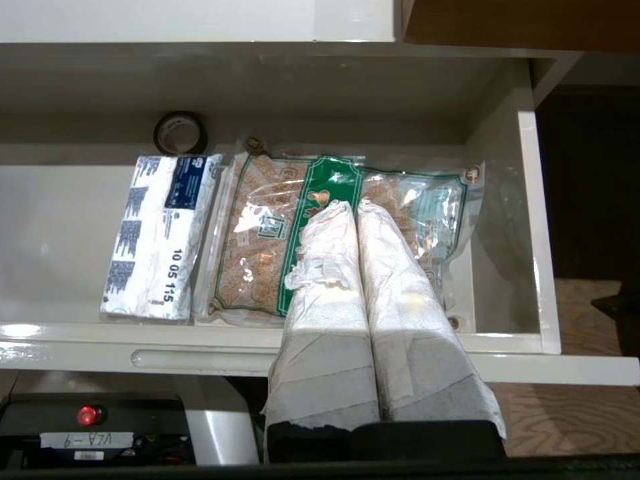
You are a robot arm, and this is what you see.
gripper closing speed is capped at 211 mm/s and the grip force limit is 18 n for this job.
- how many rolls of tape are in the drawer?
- there is one roll of tape in the drawer.
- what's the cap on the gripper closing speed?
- 211 mm/s
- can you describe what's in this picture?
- a gripper with two white-wrapped fingers reaches over an open drawer holding some plastic-wrapped packages and a dark roll of tape.
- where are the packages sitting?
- they're lying inside an open white drawer.
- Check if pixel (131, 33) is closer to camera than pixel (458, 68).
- yes
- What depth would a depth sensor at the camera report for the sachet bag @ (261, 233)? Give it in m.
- Roughly 0.467 m from the viewpoint.
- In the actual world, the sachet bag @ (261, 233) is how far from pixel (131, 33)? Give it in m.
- About 0.222 m, straight-line.
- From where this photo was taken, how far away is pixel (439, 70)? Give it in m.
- Roughly 0.416 m from the viewpoint.
